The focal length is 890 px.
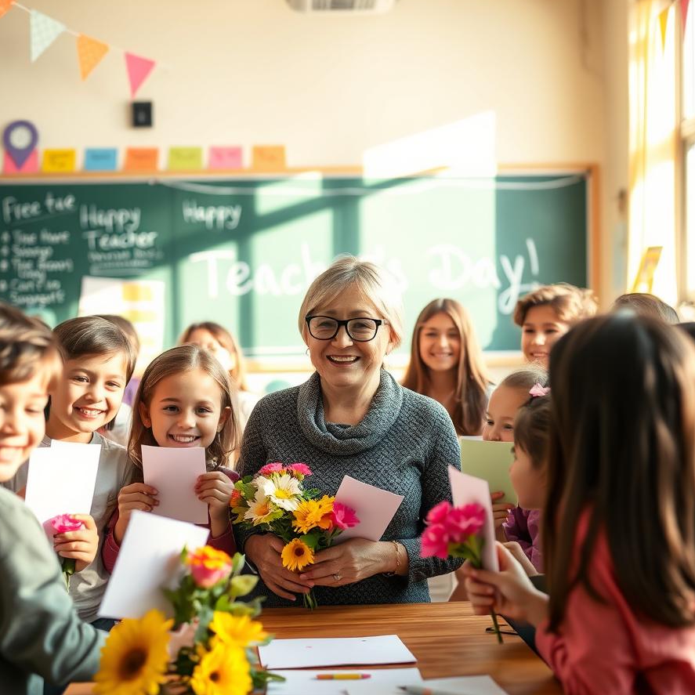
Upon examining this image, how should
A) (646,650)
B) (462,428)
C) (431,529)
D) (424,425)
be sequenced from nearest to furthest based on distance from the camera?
1. (646,650)
2. (431,529)
3. (424,425)
4. (462,428)

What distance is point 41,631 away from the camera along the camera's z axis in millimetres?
1194

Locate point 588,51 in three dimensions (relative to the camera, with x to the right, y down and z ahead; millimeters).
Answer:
(1300, -1601, 4817)

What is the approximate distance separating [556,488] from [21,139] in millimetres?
4241

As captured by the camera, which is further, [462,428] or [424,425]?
[462,428]

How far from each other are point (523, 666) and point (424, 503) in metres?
0.63

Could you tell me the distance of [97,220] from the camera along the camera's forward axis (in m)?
4.83

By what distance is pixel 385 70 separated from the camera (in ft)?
15.8

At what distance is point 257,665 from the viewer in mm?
1316

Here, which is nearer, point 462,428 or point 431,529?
point 431,529

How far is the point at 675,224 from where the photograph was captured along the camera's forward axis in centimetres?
433

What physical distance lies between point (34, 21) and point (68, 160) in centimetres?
73

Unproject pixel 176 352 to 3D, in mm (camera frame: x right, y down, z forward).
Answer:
(-425, 12, 2207)

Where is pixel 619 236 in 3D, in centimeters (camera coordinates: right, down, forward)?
(141, -58, 461)

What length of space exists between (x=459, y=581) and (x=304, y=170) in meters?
2.64

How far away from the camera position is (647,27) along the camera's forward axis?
14.2 ft

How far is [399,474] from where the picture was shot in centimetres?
194

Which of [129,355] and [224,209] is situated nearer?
[129,355]

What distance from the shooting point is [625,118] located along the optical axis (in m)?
4.48

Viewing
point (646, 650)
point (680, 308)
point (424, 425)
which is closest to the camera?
point (646, 650)

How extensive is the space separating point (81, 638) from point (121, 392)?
3.61 ft

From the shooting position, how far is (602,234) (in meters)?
4.84

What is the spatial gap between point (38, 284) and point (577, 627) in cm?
424
